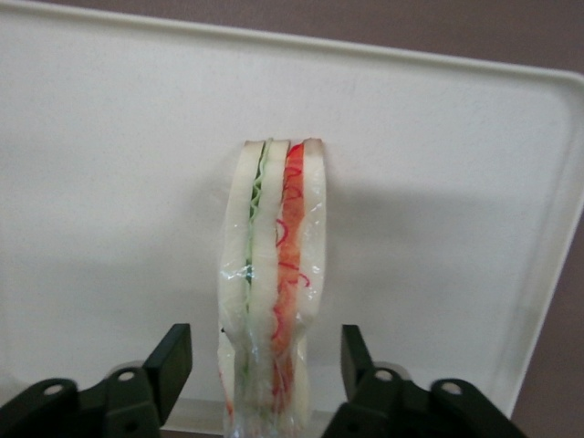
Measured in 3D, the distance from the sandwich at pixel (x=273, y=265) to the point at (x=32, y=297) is 0.190 m.
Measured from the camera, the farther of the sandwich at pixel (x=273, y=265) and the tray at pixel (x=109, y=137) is the tray.
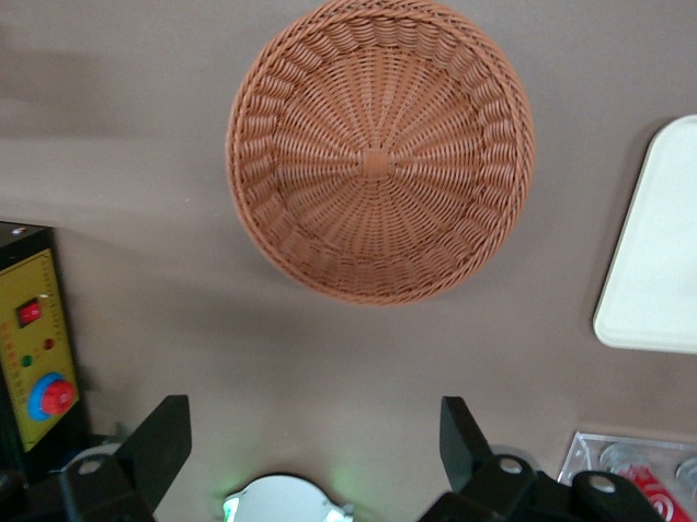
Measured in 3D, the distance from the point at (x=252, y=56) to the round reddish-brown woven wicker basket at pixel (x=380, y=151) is 0.160 m.
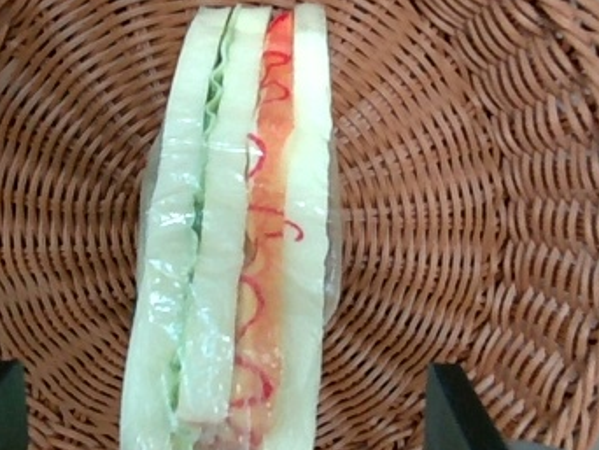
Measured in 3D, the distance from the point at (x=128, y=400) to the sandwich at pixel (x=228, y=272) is 0.039 m.
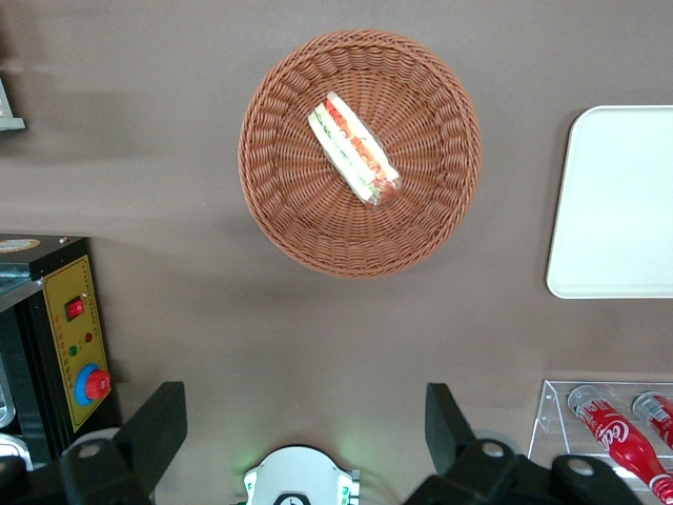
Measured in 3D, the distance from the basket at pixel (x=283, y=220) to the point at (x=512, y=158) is 0.316 m.
